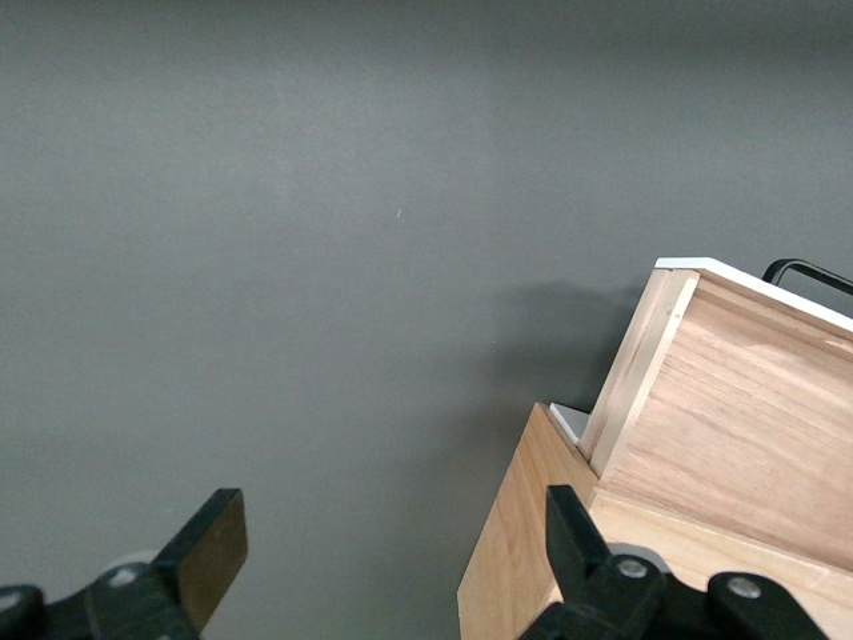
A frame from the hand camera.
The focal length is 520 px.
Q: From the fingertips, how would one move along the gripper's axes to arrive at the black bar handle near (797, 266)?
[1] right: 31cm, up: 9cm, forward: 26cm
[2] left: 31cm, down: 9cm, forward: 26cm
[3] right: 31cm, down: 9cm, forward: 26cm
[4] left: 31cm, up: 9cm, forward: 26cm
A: [1] right: 31cm, up: 9cm, forward: 26cm
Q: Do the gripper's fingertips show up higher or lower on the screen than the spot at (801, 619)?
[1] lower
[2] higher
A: [2] higher
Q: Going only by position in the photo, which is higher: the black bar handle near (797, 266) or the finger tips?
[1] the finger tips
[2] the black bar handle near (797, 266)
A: [2] the black bar handle near (797, 266)
